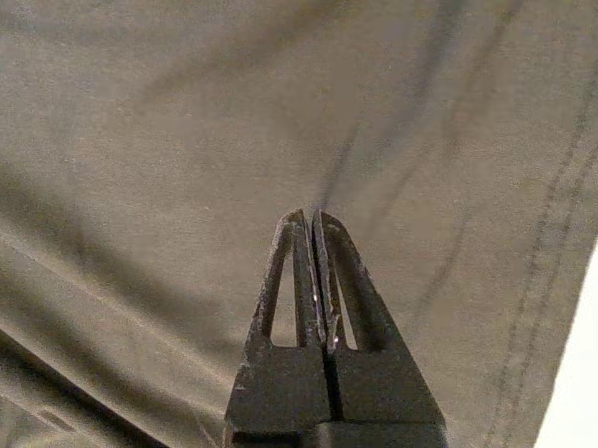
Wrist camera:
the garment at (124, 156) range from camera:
0.155 meters
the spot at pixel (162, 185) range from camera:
0.160 meters
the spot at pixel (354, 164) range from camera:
0.148 meters
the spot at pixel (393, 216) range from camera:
0.157 meters
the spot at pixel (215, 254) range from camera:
0.171 meters
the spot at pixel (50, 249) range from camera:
0.172 meters
